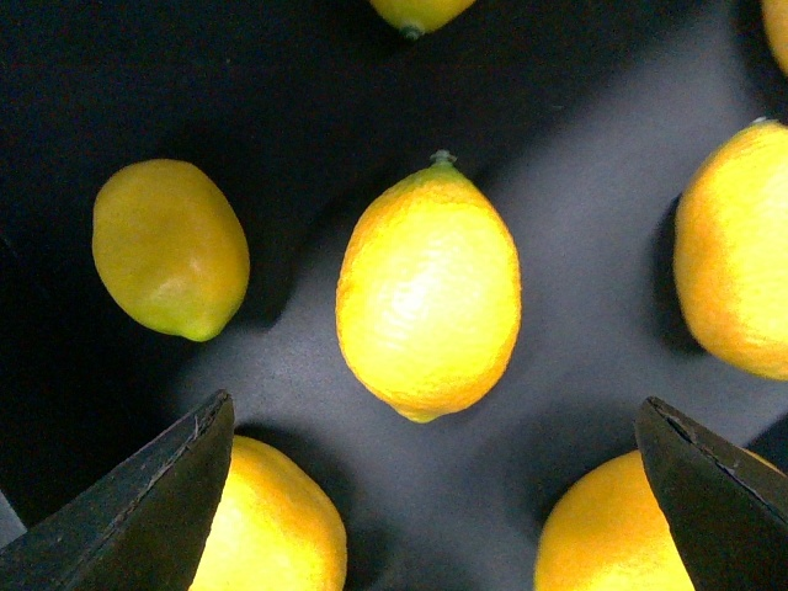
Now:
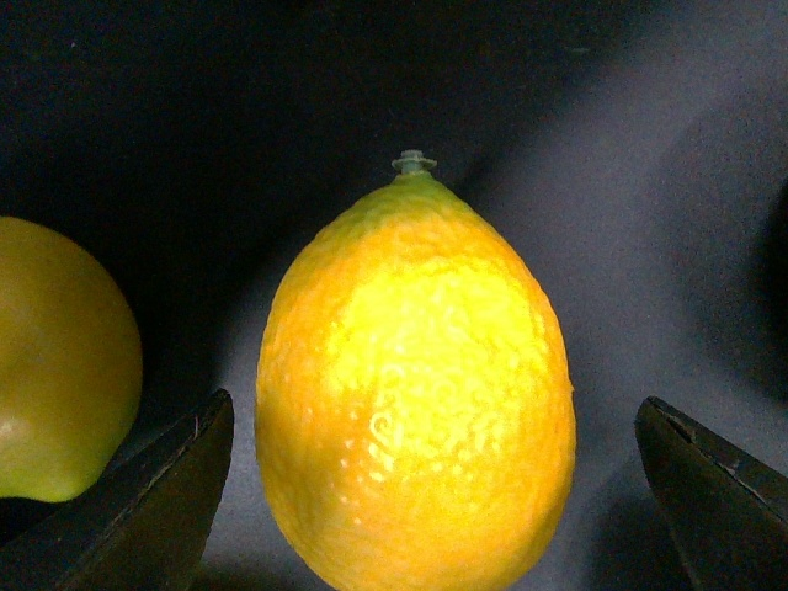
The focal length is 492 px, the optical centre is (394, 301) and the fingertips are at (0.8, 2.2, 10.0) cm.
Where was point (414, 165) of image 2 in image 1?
[443, 159]
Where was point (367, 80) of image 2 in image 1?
[418, 110]
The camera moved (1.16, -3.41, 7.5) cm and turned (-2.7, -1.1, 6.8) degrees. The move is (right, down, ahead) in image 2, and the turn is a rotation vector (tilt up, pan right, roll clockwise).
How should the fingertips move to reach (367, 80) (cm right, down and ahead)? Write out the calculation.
Same point in image 1: (418, 110)
Lens distortion: small
Without the rotation = (418, 110) rotated by (2.7, 1.1, -6.8) degrees = (403, 81)
Disparity in x = 403 - 367 = 36 px
Pixels from centre = 403 - 394 = 9 px
Depth = (focal length * move right - pixels from centre * move ahead) / disparity = (492 * 1.16 - 9 * 7.5) / 36 = (570.72 - 67.5) / 36 = 503.22 / 36 = 14.0 cm
Right of the camera = (x - centre x) * depth / focal length = (367 - 394) * 14.0 / 492 = -0.8 cm
Down from the camera = (y - centre y) * depth / focal length = (80 - 301) * 14.0 / 492 = -6.3 cm
From the fingertips = (right, down, depth) - fingertips = (-0.8, -6.3, 14.0) - (0.8, 2.2, 10.0) = (-1.6, -8.5, 4.0) cm
Would closing now pinch that exact spot? no
